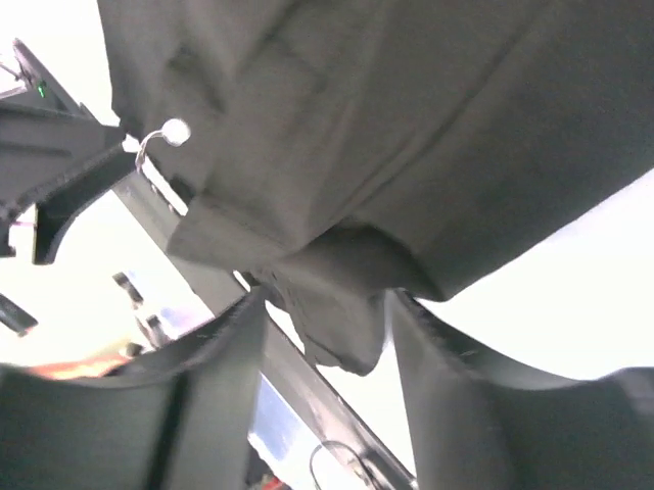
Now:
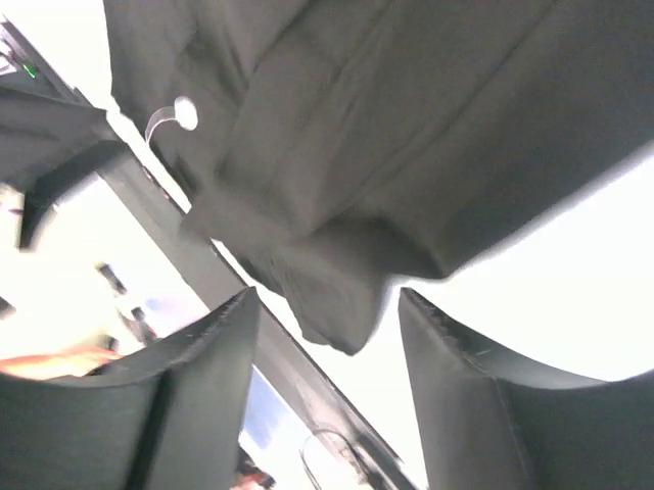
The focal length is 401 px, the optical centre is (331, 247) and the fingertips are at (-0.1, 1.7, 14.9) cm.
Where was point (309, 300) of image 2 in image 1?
[310, 317]
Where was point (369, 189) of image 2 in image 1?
[359, 202]
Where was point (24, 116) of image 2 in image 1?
[34, 134]
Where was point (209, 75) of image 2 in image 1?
[195, 87]
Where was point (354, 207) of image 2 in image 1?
[345, 221]
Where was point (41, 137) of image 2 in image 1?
[52, 153]
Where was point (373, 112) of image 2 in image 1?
[359, 123]
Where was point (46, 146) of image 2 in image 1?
[57, 162]
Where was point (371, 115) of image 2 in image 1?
[357, 126]
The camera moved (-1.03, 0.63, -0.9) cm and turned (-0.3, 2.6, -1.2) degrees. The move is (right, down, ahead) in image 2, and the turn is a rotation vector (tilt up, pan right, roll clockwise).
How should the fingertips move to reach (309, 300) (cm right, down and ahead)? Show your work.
Match in image 1: (310, 317)
Lens distortion: small
Without the rotation = (310, 317) rotated by (0.3, -2.6, 1.2) degrees = (290, 314)
Parallax in x = 290 - 309 = -19 px
Pixels from centre = 290 - 331 = -41 px
Depth = (focal length * move right - pixels from centre * move ahead) / parallax = (401 * (-1.03) - (-41) * (-0.9)) / (-19) = (-413.03 - 36.9) / (-19) = -449.93 / (-19) = 23.7 cm
Right of the camera = (x - centre x) * depth / focal length = (309 - 331) * 23.7 / 401 = -1.3 cm
Down from the camera = (y - centre y) * depth / focal length = (300 - 247) * 23.7 / 401 = 3.1 cm
Offset = (right, down, depth) - fingertips = (-1.3, 3.1, 23.7) - (-0.1, 1.7, 14.9) = (-1.2, 1.4, 8.8) cm
Is that point where the fingertips would close? no
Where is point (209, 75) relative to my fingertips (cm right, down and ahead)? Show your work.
Match in image 1: (195, 87)
Lens distortion: small
Without the rotation = (195, 87) rotated by (0.3, -2.6, 1.2) degrees = (178, 79)
Parallax in x = 178 - 209 = -31 px
Pixels from centre = 178 - 331 = -153 px
Depth = (focal length * move right - pixels from centre * move ahead) / parallax = (401 * (-1.03) - (-153) * (-0.9)) / (-31) = (-413.03 - 137.7) / (-31) = -550.73 / (-31) = 17.8 cm
Right of the camera: about -5.5 cm
Down from the camera: about -7.8 cm
Offset = (right, down, depth) - fingertips = (-5.5, -7.8, 17.8) - (-0.1, 1.7, 14.9) = (-5.4, -9.5, 2.9) cm
Is that point where the fingertips would close? no
